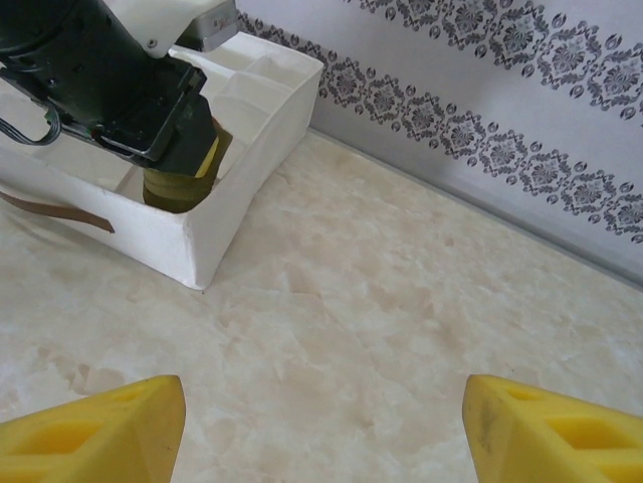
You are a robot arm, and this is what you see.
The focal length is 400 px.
> ok so the spot at pixel 253,252 and the spot at pixel 464,445, which one is further away from the camera in this shot
Answer in a sentence.
The spot at pixel 253,252 is the more distant one.
> ok so the spot at pixel 621,299 and the brown strap near 55,209, which one is further away from the camera in this shot
Answer in a sentence.
The spot at pixel 621,299 is the more distant one.
> ok so the spot at pixel 420,350 and the spot at pixel 420,221, which one is further away from the camera in this shot
Answer in a sentence.
The spot at pixel 420,221 is the more distant one.
> ok so the spot at pixel 157,279 and the spot at pixel 348,251, which one is further away from the camera in this shot
Answer in a sentence.
The spot at pixel 348,251 is the more distant one.
> how far is it the brown strap near 55,209 to the spot at pixel 253,252
Answer in a sentence.
I'd say 18.4 cm.
> Measure the spot at pixel 420,350 to the spot at pixel 621,299, straight line. Answer in a sentence.
I get 31.0 cm.
> how far is the spot at pixel 157,279 from the spot at pixel 420,221 in real life
Answer in a sentence.
My estimate is 32.3 cm.
